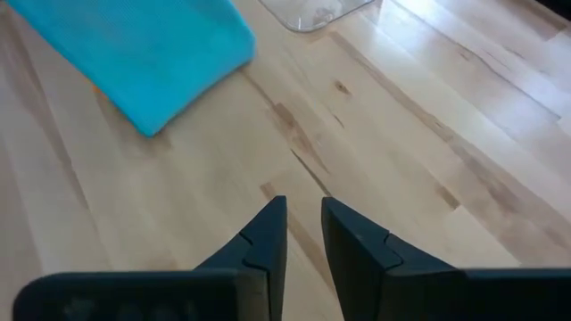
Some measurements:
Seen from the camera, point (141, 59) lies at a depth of 25 cm.
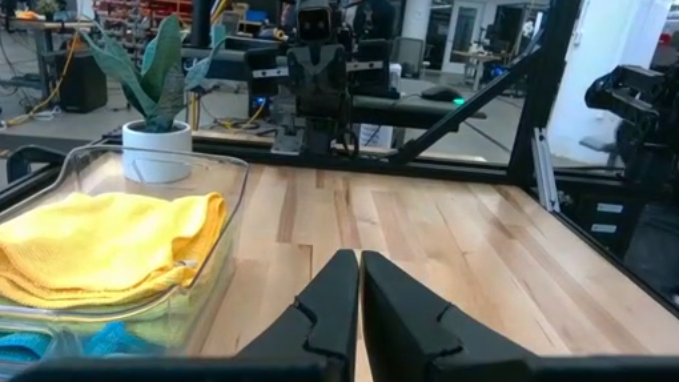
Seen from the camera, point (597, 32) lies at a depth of 299 cm.
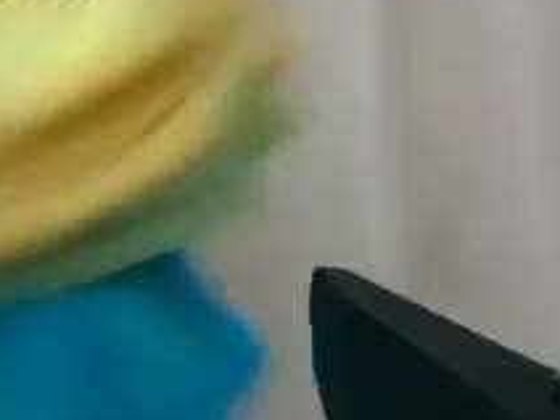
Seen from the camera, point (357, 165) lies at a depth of 20 cm.
